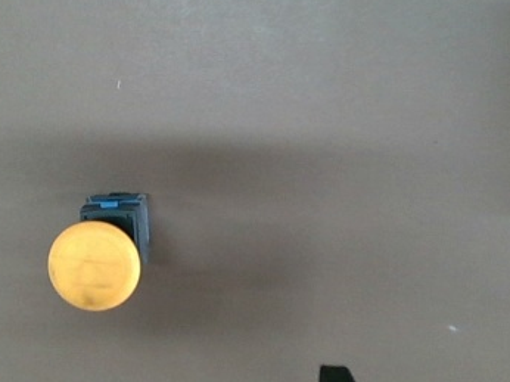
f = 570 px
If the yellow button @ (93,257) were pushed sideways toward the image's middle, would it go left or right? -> Right.
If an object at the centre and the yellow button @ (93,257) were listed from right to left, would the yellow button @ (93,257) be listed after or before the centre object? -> After.
